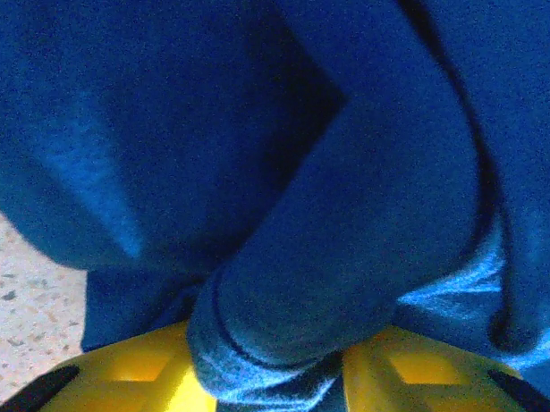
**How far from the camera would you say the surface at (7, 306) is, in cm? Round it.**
10 cm from the camera.

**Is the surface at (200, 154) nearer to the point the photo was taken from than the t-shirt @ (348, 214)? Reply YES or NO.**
NO

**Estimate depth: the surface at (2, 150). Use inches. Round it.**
About 3 in from the camera.

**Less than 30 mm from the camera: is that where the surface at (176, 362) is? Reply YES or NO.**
NO

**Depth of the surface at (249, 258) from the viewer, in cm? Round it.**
That's 7 cm.

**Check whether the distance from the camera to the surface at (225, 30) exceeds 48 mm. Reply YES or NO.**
YES

